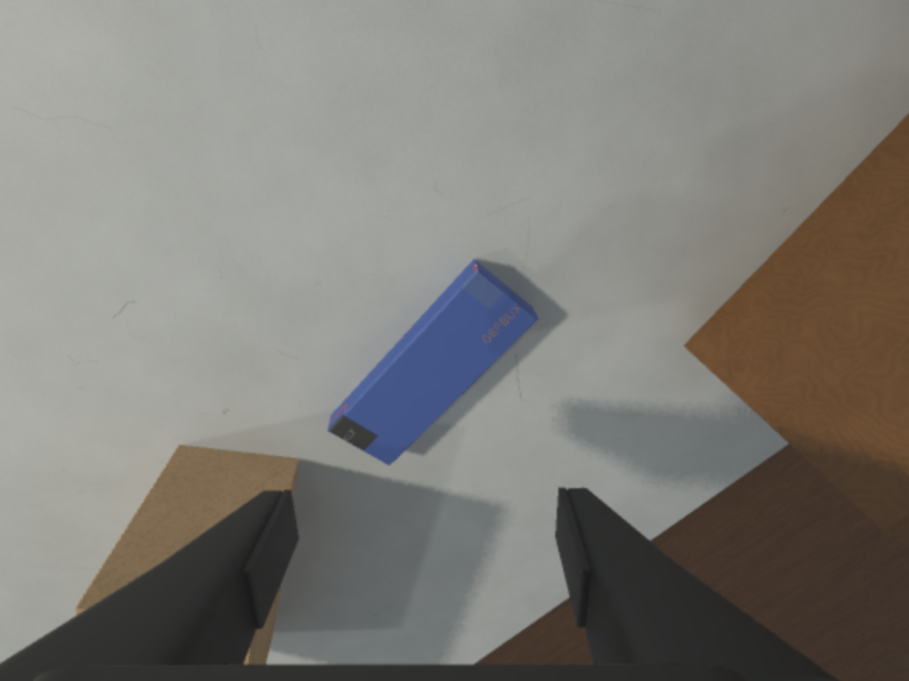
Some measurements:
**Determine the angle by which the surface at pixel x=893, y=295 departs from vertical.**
0 degrees

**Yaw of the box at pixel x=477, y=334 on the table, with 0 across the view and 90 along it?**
49 degrees

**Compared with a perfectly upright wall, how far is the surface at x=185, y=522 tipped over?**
0 degrees

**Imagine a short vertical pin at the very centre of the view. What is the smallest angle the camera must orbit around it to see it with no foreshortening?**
60 degrees

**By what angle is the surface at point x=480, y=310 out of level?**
0 degrees

